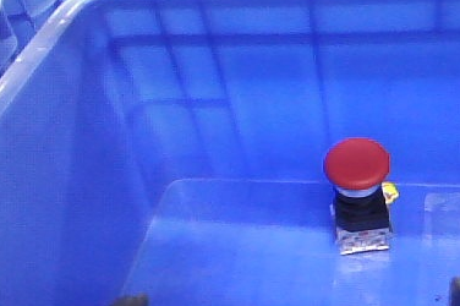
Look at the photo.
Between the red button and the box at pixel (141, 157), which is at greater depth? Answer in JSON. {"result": "box"}
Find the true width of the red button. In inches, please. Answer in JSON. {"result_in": 1.4}
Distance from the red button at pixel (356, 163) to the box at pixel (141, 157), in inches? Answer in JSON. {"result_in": 6.2}
